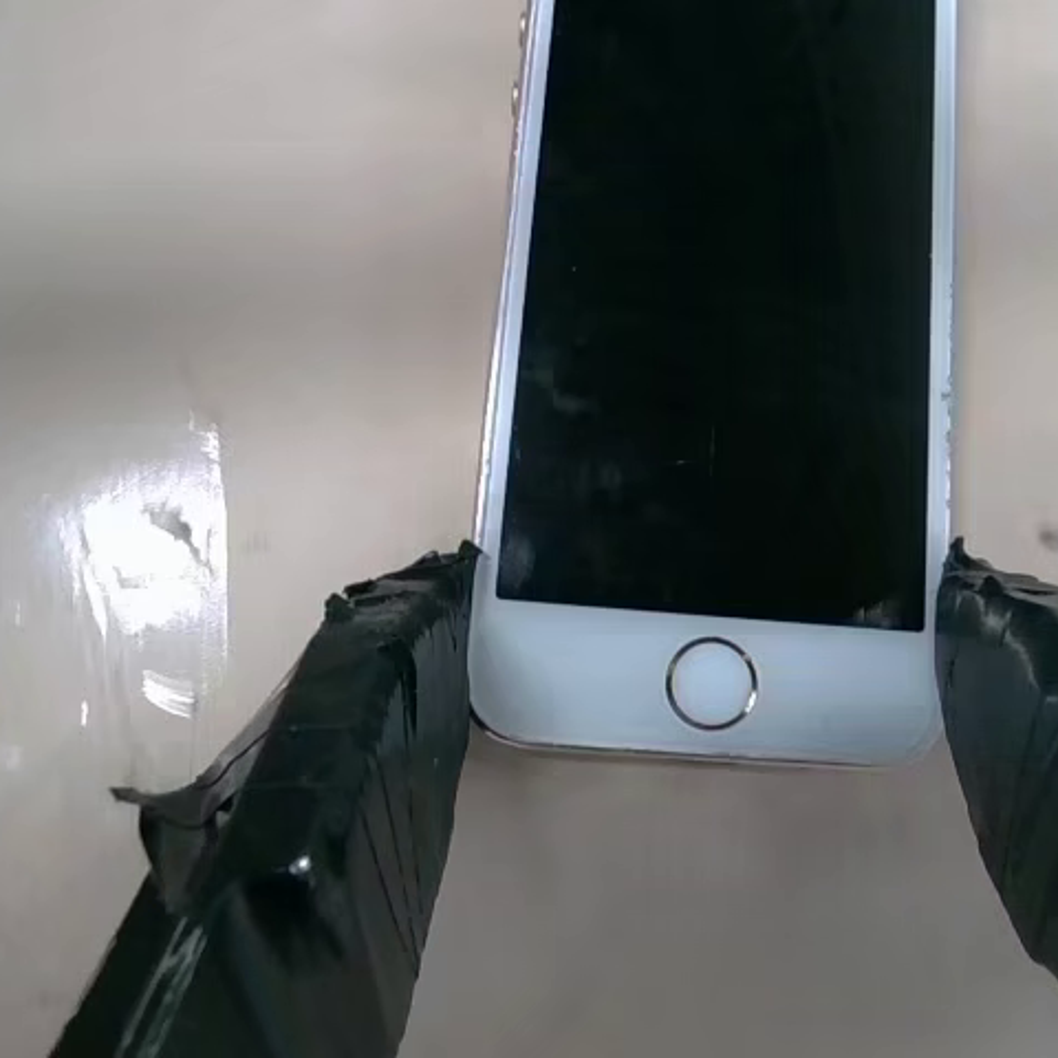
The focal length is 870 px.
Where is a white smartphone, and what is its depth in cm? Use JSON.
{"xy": [715, 490], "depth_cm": 10.1}
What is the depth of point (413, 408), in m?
0.11
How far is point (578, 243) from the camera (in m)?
0.10
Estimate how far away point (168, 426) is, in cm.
10.5
